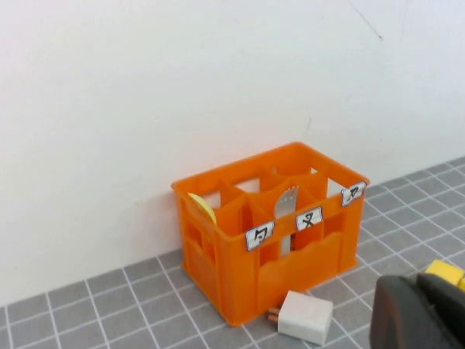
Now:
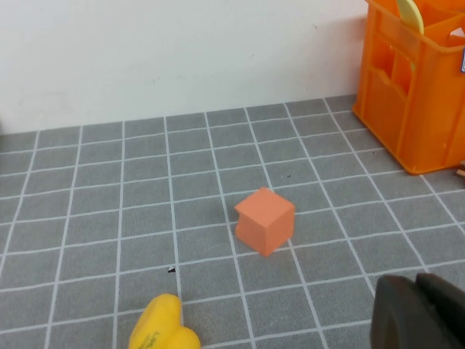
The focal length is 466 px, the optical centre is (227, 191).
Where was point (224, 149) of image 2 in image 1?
[69, 333]
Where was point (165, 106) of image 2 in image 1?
[3, 296]
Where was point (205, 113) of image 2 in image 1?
[46, 293]
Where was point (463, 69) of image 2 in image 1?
[249, 248]
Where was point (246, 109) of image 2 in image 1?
[87, 281]
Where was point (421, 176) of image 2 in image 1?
[242, 326]
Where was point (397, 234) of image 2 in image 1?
out of view
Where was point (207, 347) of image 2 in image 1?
out of view
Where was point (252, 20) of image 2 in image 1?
[78, 210]
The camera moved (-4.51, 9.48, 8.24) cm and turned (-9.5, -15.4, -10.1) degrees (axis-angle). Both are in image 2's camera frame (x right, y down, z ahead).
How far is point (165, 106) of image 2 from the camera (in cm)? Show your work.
Match in image 1: (3, 296)
Lens distortion: small
Without the rotation = (3, 296) rotated by (9.5, 15.4, 10.1) degrees = (138, 185)
Disparity in y = 185 - 106 = 79 px
Pixels from centre = 185 - 191 = -6 px
Depth = (focal length * move down - pixels from centre * move ahead) / disparity = (466 * 9.48 - (-6) * 8.24) / 79 = (4417.68 - (-49.44)) / 79 = 4467.12 / 79 = 56.5 cm
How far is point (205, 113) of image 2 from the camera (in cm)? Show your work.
Match in image 1: (46, 293)
Lens distortion: small
Without the rotation = (46, 293) rotated by (9.5, 15.4, 10.1) degrees = (174, 190)
Disparity in y = 190 - 113 = 77 px
Pixels from centre = 190 - 191 = -1 px
Depth = (focal length * move down - pixels from centre * move ahead) / disparity = (466 * 9.48 - (-1) * 8.24) / 77 = (4417.68 - (-8.24)) / 77 = 4425.92 / 77 = 57.5 cm
